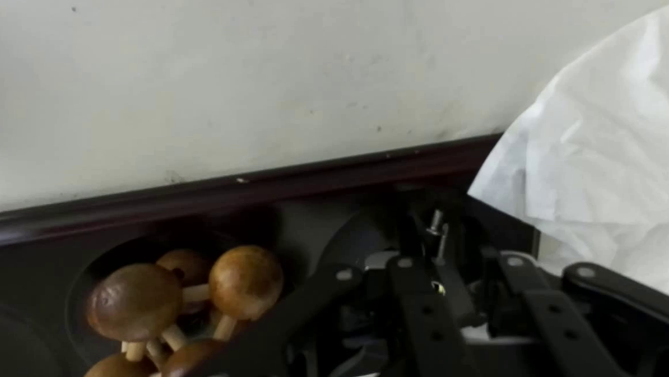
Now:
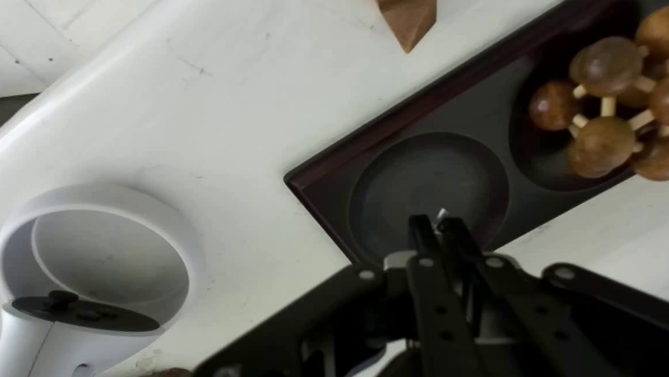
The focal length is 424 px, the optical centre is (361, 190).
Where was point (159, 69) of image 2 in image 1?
out of view
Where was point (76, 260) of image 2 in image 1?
out of view
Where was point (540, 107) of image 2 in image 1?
[91, 303]
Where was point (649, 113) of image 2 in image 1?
out of view
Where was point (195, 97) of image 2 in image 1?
out of view
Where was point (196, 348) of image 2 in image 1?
out of view
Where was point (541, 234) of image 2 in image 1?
out of view
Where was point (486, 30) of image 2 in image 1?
[58, 182]
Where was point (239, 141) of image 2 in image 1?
out of view
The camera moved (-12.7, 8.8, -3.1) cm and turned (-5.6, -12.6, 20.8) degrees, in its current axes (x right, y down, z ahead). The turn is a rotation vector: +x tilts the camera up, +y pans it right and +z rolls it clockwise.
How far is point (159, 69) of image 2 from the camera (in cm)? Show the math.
Same point in image 1: out of view, so can't triangulate
Estimated depth ≈ 18.6 cm
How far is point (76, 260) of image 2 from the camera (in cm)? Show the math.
Same point in image 1: out of view, so can't triangulate
Estimated depth ≈ 23.0 cm
